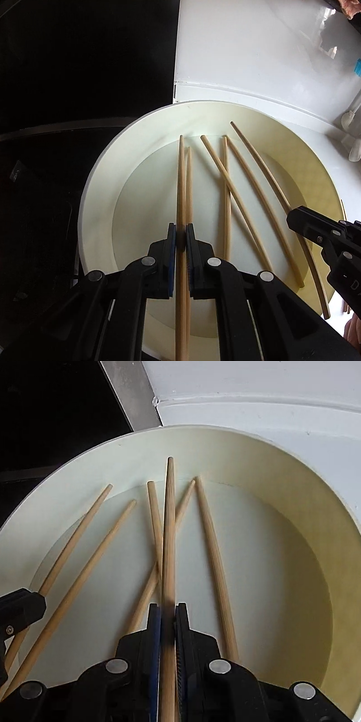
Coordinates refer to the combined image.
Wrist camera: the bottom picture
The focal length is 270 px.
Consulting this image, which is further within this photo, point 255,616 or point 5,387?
point 5,387

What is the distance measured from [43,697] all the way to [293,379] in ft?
1.11

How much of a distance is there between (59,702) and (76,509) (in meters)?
0.22

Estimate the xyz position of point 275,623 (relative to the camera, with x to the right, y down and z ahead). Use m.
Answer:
(0.064, 0.054, 0.168)

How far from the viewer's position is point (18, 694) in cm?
5.8

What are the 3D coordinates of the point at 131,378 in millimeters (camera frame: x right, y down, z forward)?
(-52, -185, 263)

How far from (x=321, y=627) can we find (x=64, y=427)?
0.33m

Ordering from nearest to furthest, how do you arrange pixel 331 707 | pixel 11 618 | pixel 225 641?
pixel 331 707 < pixel 11 618 < pixel 225 641

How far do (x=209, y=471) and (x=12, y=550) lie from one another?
194 millimetres

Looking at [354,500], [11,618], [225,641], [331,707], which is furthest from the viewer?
[354,500]

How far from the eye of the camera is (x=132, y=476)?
9.94 inches

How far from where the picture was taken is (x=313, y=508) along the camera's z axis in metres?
0.17

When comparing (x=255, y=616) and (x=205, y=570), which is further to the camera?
(x=205, y=570)

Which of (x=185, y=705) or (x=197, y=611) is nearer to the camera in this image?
(x=185, y=705)

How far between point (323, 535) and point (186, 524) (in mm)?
110

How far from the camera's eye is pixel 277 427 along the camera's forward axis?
301mm

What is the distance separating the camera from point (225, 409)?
0.30 m

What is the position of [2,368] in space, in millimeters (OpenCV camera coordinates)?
(-200, -203, 214)

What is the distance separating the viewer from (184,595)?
0.19 m

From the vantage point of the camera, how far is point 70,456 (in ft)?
1.10

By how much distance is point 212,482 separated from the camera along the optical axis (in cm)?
24.1

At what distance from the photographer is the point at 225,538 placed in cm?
21.1
